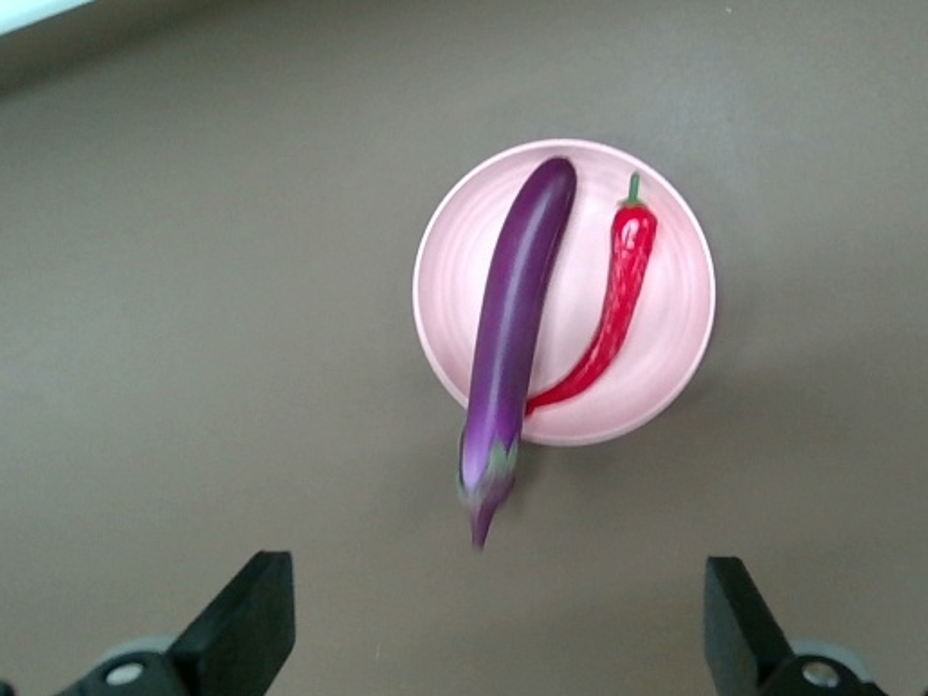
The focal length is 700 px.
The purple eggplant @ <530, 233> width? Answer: 1.4 inches
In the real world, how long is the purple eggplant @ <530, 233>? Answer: 9.2 inches
